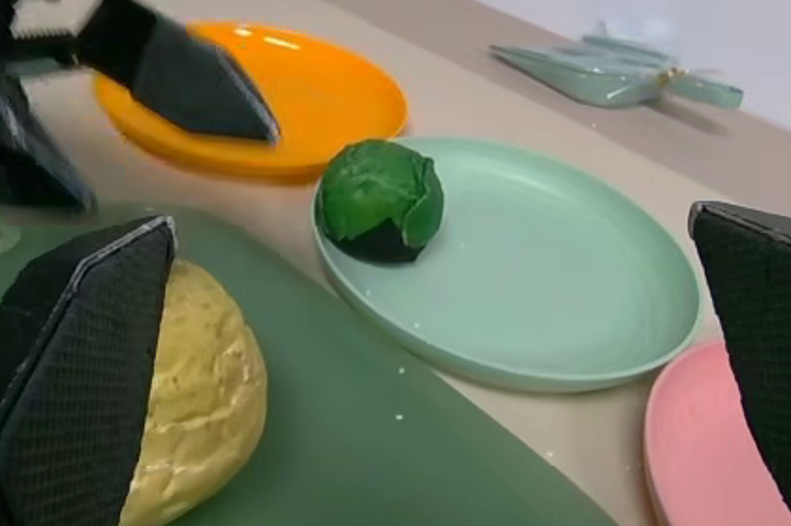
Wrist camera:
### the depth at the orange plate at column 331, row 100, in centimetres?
51 centimetres

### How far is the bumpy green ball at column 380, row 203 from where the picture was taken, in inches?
13 inches

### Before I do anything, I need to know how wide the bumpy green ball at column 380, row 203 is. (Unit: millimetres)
61 millimetres

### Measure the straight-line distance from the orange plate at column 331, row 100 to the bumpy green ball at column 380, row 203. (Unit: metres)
0.19 metres

